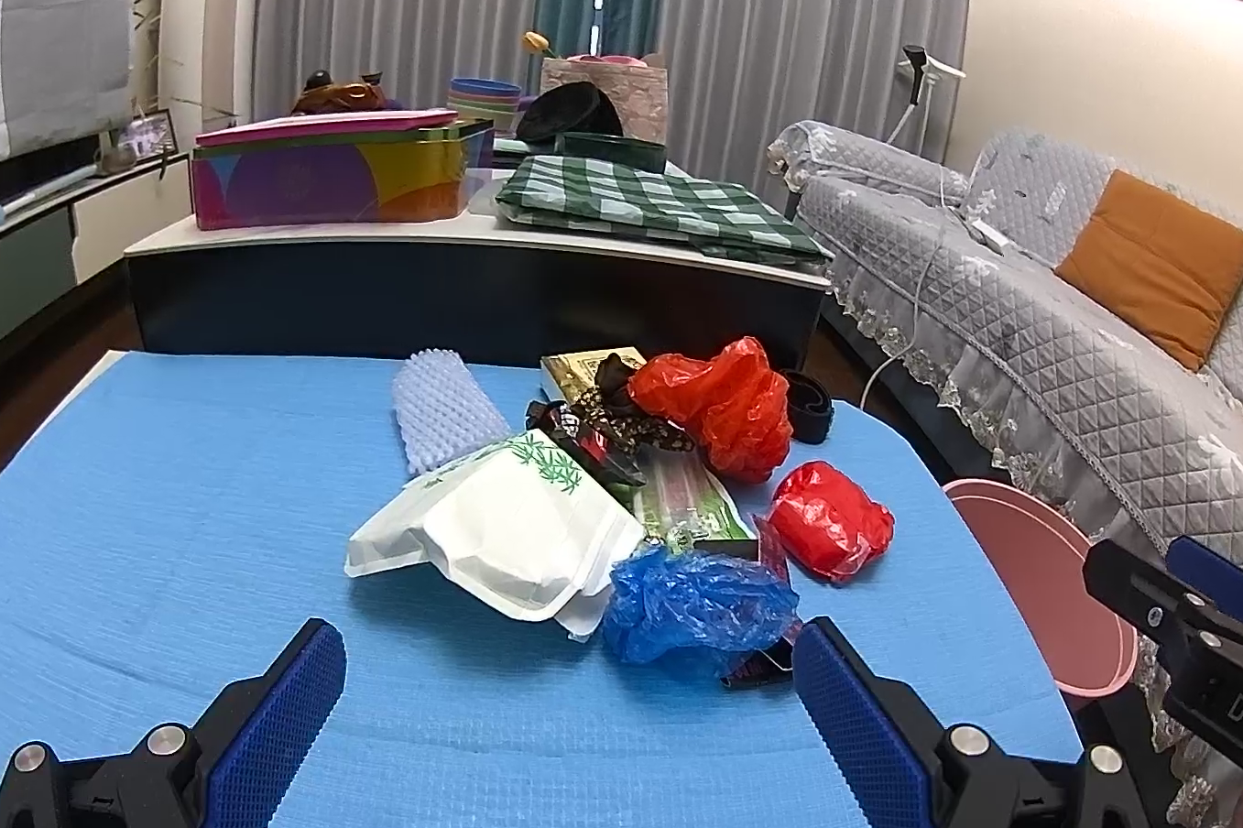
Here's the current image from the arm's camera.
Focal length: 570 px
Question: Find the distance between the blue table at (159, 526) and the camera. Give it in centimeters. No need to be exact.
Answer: 25 centimeters

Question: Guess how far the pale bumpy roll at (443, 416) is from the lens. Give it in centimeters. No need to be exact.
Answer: 32 centimeters

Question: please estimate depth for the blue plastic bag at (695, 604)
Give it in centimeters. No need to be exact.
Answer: 20 centimeters

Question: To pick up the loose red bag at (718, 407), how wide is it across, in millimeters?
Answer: 83 millimeters

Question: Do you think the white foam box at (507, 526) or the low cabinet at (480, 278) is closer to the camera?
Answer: The white foam box

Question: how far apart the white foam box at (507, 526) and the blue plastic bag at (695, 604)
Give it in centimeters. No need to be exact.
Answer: 8 centimeters

